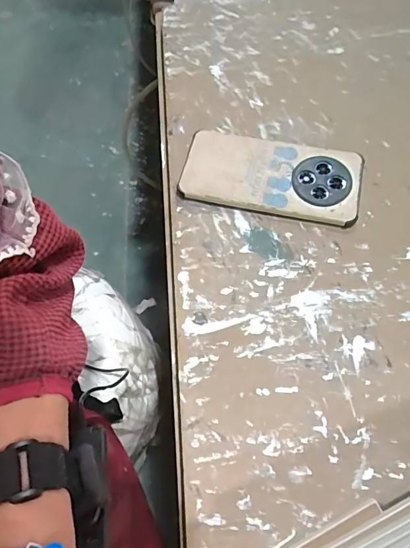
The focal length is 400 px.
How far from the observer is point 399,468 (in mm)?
279

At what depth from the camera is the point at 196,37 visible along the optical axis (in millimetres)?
462

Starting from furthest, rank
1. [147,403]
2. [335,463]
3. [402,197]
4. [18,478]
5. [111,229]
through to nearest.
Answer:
[111,229], [147,403], [402,197], [335,463], [18,478]

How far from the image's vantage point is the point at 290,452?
0.286 meters

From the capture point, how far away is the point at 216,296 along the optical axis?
1.105 ft

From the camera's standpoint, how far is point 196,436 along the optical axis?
294mm

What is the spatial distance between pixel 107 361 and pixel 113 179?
0.994 metres

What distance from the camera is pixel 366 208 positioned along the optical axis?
36.3 cm

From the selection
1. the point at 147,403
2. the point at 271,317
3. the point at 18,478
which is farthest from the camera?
the point at 147,403

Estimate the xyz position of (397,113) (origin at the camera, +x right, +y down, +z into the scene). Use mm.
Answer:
(194, -161, 401)

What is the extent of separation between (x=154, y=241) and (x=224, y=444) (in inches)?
37.70

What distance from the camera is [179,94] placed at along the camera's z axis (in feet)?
1.421

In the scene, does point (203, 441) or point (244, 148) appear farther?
point (244, 148)

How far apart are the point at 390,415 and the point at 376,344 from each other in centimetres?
5.2

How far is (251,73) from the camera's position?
0.439 metres

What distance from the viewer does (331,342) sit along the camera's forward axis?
1.041 ft

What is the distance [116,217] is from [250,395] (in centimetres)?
110.0

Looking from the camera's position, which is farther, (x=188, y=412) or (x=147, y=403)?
(x=147, y=403)

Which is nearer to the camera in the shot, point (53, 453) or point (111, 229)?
point (53, 453)

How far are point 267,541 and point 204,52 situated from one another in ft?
1.540

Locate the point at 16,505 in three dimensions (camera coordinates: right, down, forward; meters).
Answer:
(-0.082, 0.101, 0.173)

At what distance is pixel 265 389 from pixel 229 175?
19.5 centimetres

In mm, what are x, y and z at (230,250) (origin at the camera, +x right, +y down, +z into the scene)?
(23, -21, 354)
